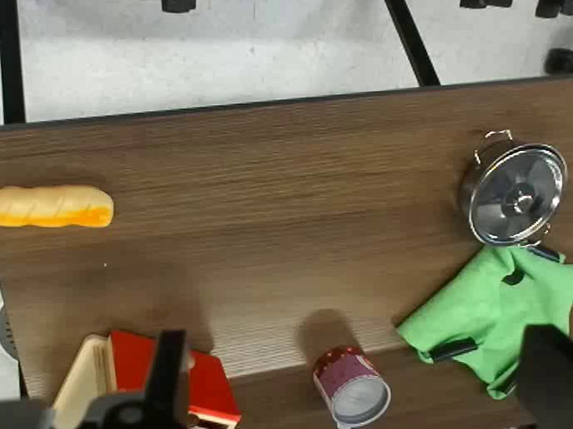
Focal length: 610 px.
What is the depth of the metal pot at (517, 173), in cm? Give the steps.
True size ≈ 10.1 cm
Edges: (490, 244), (530, 143)
Apparent size = √((530 − 490)² + (244 − 143)²) = 109 px
Distance = focal length × true size / apparent size = 610 × 10.1 / 109 = 56.5 cm
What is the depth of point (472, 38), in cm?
135.5
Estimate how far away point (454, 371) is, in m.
0.722
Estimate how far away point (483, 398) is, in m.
0.757
